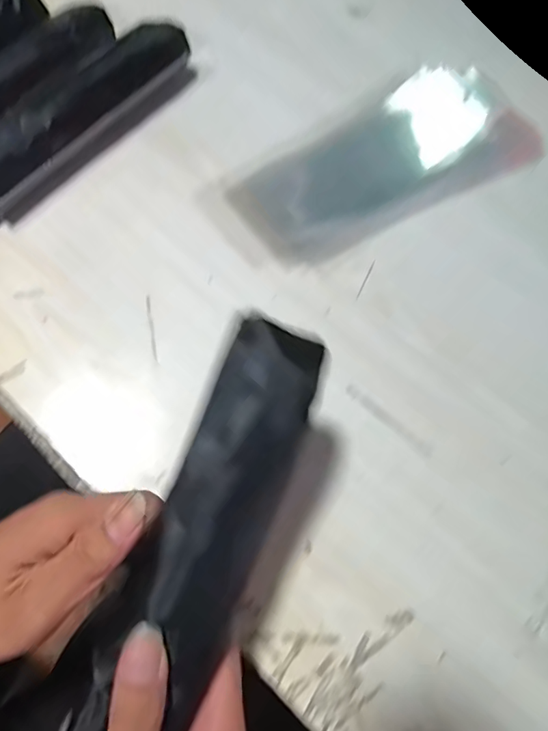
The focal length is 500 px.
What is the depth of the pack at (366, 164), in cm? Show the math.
Opposite edges: (244, 221), (505, 99)
Real size: about 26.5 cm
Apparent size = sqrt((505 - 244)^2 + (221 - 99)^2) = 288 px
Distance from the camera = focal length * real size / apparent size = 500 * 26.5 / 288 = 46.0 cm
